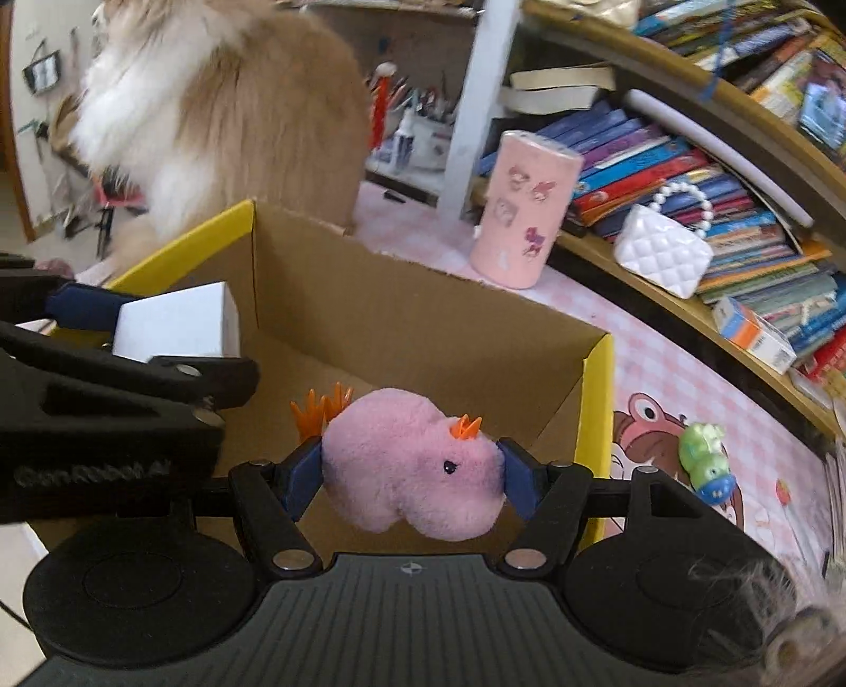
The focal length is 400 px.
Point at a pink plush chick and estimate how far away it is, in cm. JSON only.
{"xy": [413, 470], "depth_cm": 12.0}
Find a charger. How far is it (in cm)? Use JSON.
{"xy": [175, 319], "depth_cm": 13.6}
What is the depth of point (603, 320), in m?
0.433
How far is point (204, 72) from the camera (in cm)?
22.1
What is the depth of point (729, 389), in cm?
39.5
